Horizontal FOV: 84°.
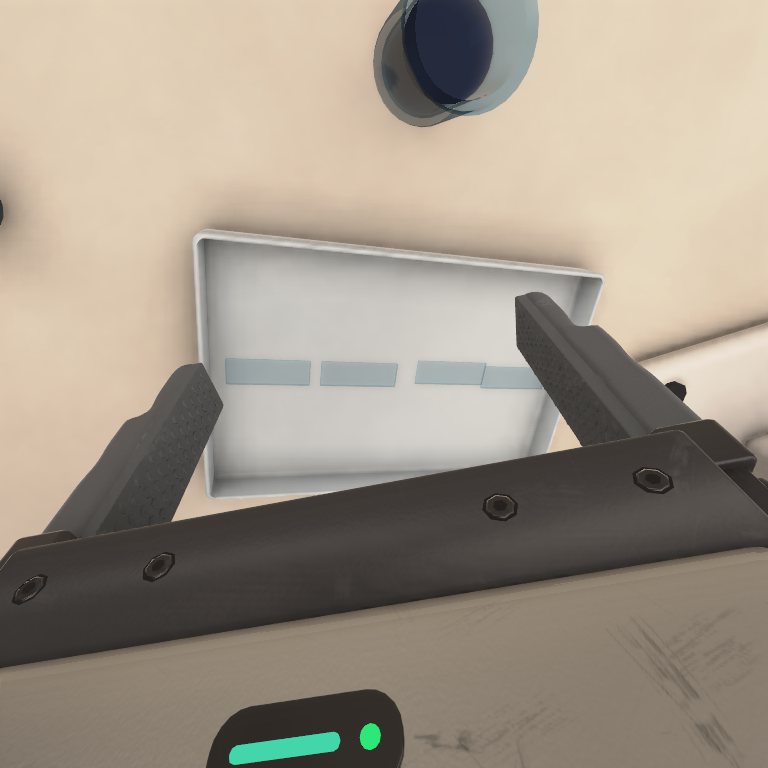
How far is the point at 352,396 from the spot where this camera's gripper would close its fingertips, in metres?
0.27

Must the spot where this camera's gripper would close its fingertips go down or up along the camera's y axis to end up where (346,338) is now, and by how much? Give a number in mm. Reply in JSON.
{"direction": "up", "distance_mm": 32}

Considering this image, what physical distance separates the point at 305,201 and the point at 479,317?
19.3 centimetres

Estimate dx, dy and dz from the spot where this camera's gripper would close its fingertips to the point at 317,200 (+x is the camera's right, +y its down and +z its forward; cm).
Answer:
(-4.6, -13.8, 19.1)

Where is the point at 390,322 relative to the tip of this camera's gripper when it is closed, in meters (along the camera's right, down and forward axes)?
(0.015, -0.047, 0.245)

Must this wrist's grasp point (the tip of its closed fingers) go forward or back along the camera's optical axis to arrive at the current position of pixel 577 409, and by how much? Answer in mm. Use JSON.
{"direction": "back", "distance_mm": 47}

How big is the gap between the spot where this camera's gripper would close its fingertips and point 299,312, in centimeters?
23.7

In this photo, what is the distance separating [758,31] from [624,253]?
203mm

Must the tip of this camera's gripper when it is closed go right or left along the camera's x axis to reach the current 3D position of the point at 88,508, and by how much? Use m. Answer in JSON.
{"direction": "left", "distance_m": 0.058}

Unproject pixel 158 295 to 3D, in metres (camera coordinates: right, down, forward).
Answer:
(-0.184, -0.072, 0.345)

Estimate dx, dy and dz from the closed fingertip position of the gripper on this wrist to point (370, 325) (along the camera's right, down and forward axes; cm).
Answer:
(-0.4, -4.4, 24.2)

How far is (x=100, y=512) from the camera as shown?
0.10m

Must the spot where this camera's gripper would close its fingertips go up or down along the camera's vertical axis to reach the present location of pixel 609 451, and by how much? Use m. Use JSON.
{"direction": "down", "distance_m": 0.021}

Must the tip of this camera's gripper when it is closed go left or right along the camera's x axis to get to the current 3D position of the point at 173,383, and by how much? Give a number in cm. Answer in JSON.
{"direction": "left", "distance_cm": 6.1}

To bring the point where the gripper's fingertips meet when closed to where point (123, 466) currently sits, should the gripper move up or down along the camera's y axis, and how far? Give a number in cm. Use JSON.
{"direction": "down", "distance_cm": 3.2}

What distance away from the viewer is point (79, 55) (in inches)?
10.81

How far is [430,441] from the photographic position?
1.532 ft

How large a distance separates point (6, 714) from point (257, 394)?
0.36 metres

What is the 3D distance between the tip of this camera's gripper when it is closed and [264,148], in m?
0.25

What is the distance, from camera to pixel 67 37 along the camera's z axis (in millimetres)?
270
